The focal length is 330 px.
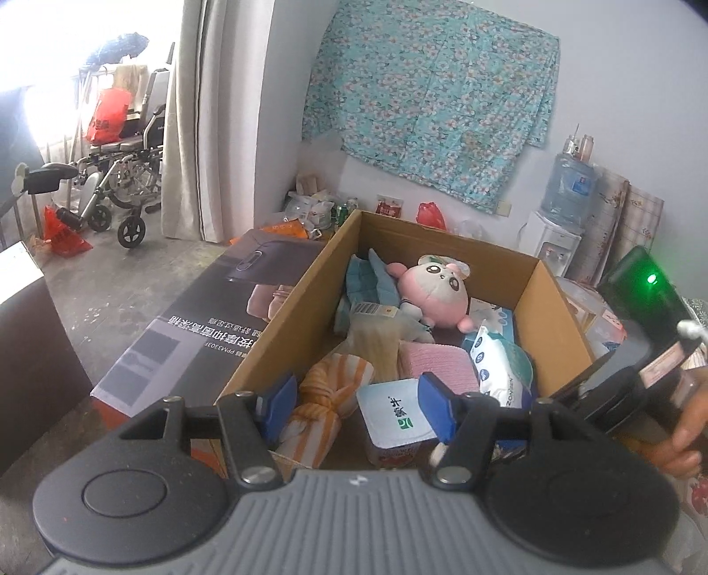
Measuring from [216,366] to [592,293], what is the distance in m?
0.799

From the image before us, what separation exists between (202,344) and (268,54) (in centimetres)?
126.6

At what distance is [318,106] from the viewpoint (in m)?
1.614

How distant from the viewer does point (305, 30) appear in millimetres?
1221

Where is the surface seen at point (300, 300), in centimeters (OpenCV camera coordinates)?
(-4.6, -0.1, 26.5)

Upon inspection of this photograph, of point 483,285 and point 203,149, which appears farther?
point 203,149

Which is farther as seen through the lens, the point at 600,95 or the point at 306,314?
the point at 600,95

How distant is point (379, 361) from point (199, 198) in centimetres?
139.7

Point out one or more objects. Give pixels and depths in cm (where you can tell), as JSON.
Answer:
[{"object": "water dispenser", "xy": [559, 221]}, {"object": "white lidded cup", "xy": [389, 414], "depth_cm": 24.3}, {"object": "cardboard box", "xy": [282, 328], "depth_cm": 23.3}, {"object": "wheelchair", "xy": [118, 177], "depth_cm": 116.3}, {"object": "pink plush toy", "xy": [431, 294], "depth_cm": 39.9}, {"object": "long dark printed carton", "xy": [213, 322], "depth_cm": 45.3}]

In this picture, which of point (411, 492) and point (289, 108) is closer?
point (411, 492)

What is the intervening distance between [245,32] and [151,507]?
60.41 inches

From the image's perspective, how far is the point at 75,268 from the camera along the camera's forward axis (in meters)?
1.143

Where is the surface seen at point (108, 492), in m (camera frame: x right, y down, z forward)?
(-0.049, 0.038, 0.043)

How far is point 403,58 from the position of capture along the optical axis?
1.406 m

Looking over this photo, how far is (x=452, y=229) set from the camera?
180.9cm

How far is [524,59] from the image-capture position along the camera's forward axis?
1.262 meters

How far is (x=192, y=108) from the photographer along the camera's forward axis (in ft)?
3.692

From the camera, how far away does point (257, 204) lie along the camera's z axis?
4.732 ft
